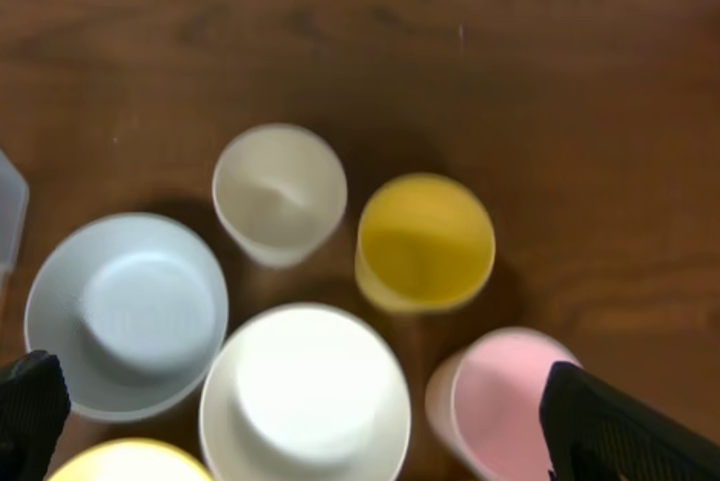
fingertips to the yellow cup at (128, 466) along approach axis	141mm
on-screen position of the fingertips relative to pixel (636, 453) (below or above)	Above
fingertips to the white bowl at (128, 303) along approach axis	215mm
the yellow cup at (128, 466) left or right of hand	Left
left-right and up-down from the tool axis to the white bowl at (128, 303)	Left by 118mm and down by 127mm
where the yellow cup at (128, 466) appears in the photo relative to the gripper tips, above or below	Below
